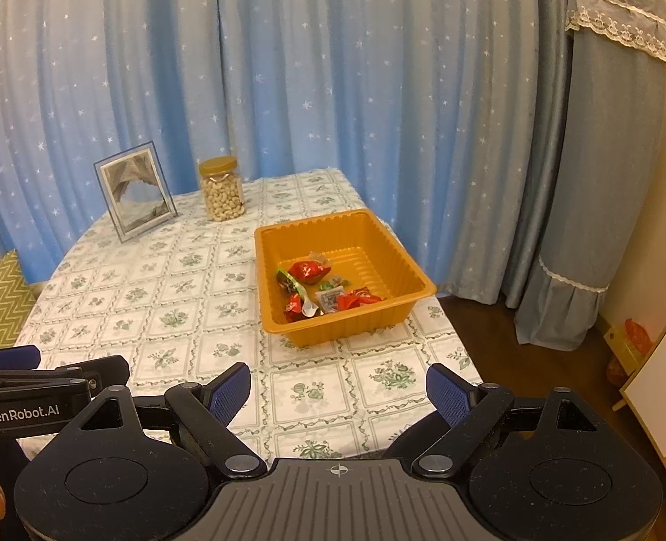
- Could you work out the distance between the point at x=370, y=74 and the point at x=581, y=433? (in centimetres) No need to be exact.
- 112 centimetres.
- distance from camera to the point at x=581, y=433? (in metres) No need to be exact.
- 0.05 metres.
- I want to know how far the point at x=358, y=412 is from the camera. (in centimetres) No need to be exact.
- 33 centimetres.
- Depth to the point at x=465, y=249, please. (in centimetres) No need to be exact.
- 143 centimetres.
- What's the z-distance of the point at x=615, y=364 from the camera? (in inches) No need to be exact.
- 40 inches.
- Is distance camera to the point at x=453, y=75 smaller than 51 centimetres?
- No.
